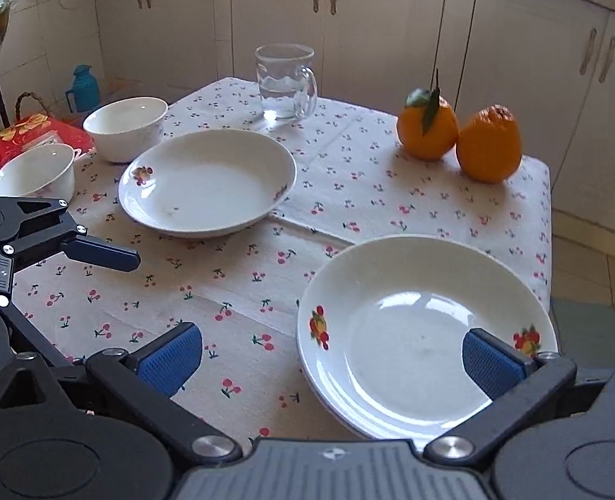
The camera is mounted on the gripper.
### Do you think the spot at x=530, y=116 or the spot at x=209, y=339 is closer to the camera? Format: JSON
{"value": "spot at x=209, y=339"}

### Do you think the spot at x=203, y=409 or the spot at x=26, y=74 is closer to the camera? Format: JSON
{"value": "spot at x=203, y=409"}

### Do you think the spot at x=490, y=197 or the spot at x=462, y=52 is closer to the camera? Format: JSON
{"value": "spot at x=490, y=197"}

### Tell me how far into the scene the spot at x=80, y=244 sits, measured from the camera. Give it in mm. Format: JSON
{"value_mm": 241}

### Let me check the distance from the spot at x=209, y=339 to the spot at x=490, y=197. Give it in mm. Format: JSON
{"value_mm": 343}

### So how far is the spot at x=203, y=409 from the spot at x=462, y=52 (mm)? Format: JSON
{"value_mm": 1142}

